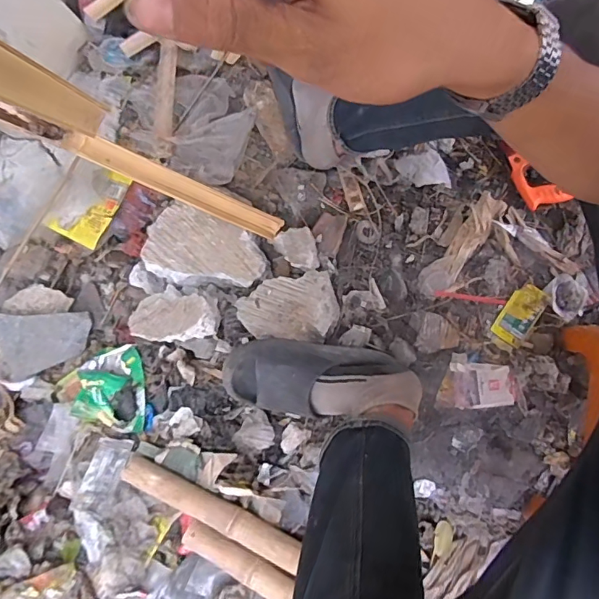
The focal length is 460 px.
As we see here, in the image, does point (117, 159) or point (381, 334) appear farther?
point (381, 334)

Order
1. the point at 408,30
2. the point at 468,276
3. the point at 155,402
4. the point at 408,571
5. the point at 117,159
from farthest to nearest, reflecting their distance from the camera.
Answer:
the point at 155,402 > the point at 468,276 > the point at 117,159 > the point at 408,571 > the point at 408,30

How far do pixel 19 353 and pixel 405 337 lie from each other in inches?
26.77

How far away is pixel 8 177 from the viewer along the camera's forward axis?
3.135 feet

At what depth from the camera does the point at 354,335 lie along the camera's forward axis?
0.78 m

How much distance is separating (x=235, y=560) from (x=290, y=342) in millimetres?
338

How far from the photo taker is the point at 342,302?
2.681ft

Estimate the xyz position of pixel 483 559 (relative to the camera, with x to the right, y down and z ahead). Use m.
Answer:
(0.287, 0.394, 0.716)

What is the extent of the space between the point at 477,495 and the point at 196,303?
556mm

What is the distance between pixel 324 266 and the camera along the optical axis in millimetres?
836

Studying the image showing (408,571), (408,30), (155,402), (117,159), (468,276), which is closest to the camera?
(408,30)

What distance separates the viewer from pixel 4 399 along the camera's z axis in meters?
0.95

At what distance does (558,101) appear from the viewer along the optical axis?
8.70 inches

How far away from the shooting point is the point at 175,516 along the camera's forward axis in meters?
0.86

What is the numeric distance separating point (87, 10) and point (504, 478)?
116.0 centimetres

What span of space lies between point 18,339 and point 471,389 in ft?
2.58

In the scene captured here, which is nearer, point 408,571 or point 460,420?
point 408,571

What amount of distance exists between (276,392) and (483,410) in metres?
0.34

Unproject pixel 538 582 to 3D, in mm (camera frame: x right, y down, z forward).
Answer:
(198, 229, 377)

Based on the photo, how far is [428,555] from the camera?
739 millimetres

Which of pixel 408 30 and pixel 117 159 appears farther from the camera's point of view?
pixel 117 159

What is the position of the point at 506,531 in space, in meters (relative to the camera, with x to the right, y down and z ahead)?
(0.325, 0.356, 0.714)

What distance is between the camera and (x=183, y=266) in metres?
0.87
